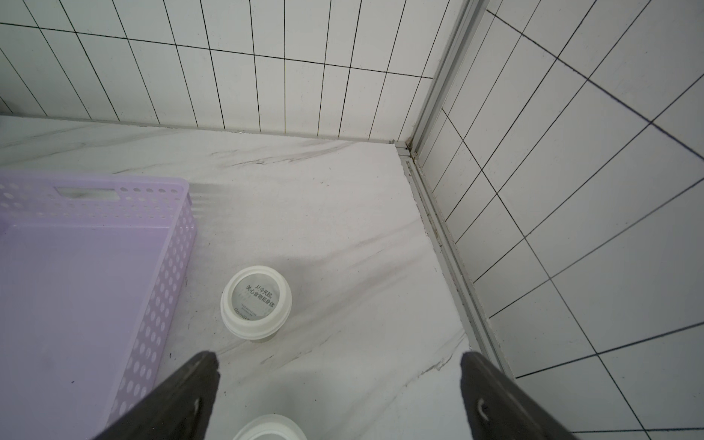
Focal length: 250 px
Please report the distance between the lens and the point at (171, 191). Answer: 322 millimetres
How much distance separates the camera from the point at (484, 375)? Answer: 83 millimetres
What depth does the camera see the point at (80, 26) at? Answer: 403 millimetres
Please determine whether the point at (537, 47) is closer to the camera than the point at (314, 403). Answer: no
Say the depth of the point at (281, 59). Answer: 487 millimetres
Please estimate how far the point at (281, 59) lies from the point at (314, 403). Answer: 533 millimetres
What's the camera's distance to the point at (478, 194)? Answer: 459 millimetres
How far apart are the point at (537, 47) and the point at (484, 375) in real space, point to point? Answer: 435 millimetres
